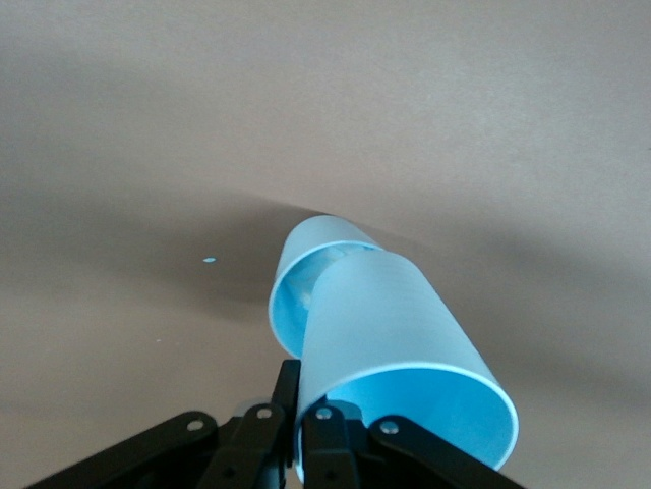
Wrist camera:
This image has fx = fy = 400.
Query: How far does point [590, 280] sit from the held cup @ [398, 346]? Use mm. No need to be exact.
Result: 277 mm
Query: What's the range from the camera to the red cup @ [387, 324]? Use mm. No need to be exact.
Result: no red cup visible
